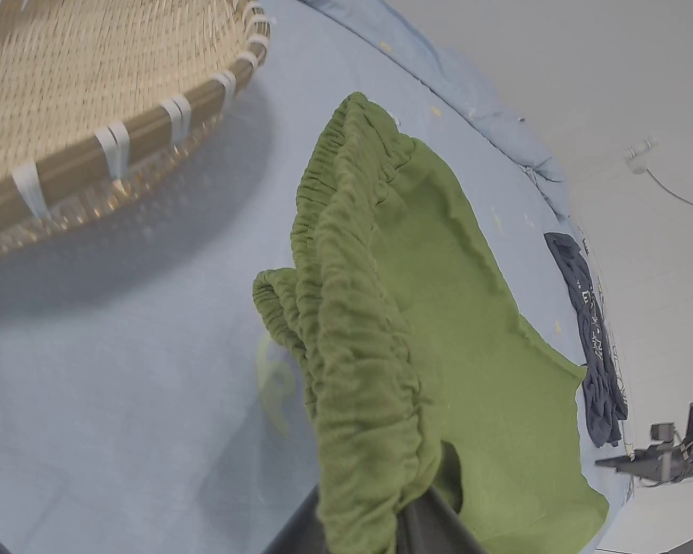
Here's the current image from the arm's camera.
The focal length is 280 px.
Weighing the spot at pixel (216, 388) against the spot at pixel (531, 112) for camera distance, the nearer is the spot at pixel (216, 388).
From where the picture was taken, the spot at pixel (598, 347) is about 0.563 meters away.
A string stretched from the spot at pixel (598, 347) to the spot at pixel (246, 283) would measure 0.873 meters.
